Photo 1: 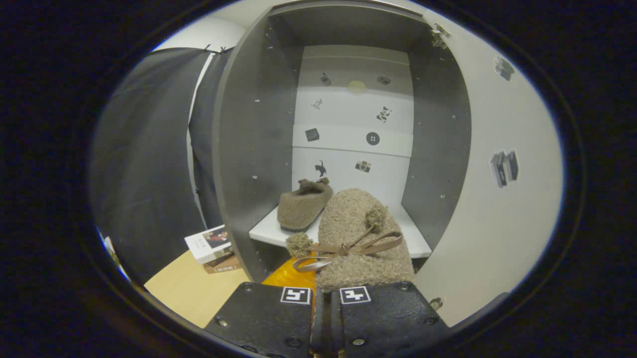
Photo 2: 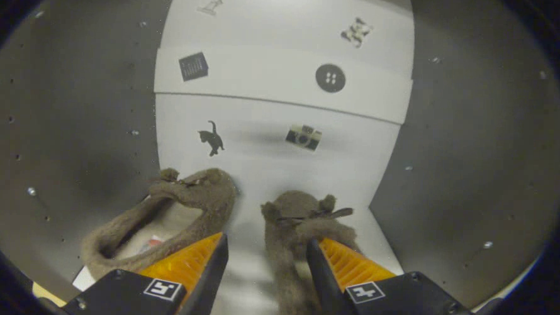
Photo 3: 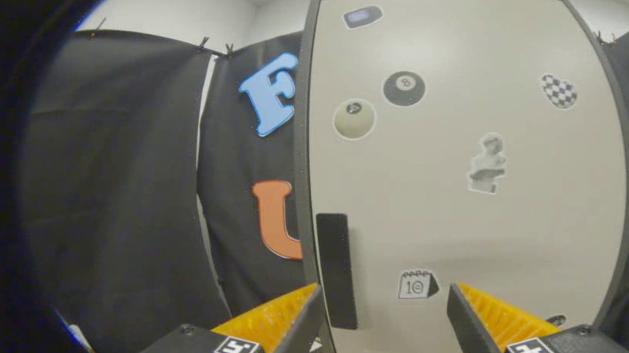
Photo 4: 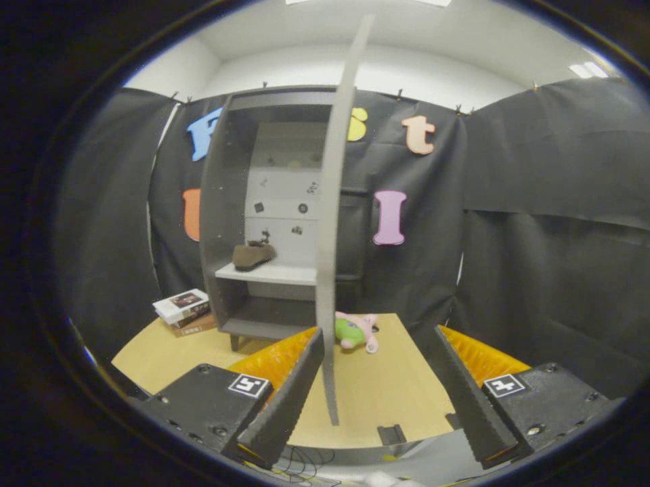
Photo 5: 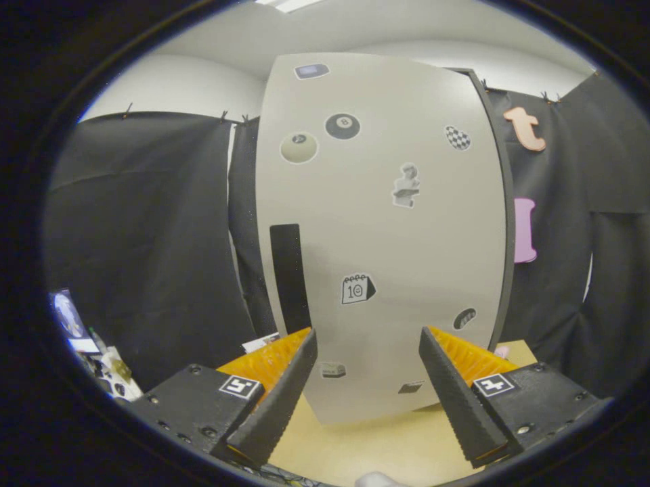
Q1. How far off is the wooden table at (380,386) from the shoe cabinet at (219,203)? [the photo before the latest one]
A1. 77.4 cm

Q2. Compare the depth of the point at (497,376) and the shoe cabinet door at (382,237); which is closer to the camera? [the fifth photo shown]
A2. the point at (497,376)

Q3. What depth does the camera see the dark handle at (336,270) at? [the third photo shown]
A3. 24.1 cm

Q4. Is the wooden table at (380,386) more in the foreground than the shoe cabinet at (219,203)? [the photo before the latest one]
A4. yes

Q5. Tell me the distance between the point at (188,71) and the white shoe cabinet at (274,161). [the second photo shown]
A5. 18.3 cm

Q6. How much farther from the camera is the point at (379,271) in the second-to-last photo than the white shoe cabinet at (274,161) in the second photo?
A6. 84.7 cm

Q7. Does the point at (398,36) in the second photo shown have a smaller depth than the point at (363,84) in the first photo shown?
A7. yes

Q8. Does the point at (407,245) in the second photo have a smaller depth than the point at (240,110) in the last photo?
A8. yes

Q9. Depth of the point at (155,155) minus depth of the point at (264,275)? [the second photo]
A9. 9.8 cm

